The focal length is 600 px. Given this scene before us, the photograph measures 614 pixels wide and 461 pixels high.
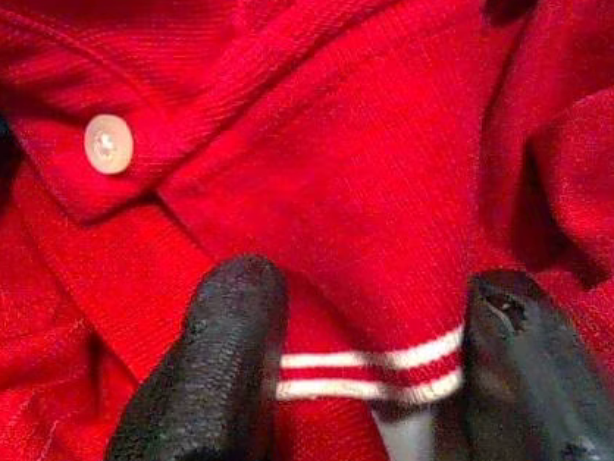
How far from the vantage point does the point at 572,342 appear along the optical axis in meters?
0.071

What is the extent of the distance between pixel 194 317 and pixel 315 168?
30 millimetres

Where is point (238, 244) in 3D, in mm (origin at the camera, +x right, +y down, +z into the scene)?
(-12, 2, 105)

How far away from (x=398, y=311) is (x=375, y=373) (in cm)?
1.3

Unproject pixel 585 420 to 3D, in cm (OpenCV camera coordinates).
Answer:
(2.9, 2.0, 6.1)

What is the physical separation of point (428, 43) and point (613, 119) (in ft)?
0.104

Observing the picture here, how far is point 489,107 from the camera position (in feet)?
0.352

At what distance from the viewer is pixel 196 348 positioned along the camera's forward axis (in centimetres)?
7.1

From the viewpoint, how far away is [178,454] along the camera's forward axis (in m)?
0.059

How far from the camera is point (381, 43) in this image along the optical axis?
8.5cm

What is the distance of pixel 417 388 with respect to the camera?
87 mm

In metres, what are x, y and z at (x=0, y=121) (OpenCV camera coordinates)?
(-0.056, -0.020, 0.110)

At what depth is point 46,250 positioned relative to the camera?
0.380 ft

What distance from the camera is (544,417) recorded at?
6.3cm

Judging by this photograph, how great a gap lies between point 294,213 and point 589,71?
0.057 meters

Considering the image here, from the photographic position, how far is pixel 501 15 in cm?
10.9

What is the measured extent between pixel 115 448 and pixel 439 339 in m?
0.045

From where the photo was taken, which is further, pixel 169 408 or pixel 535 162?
pixel 535 162

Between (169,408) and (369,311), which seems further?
(369,311)

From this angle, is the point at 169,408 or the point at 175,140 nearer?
the point at 169,408

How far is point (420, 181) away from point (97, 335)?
6.4 cm
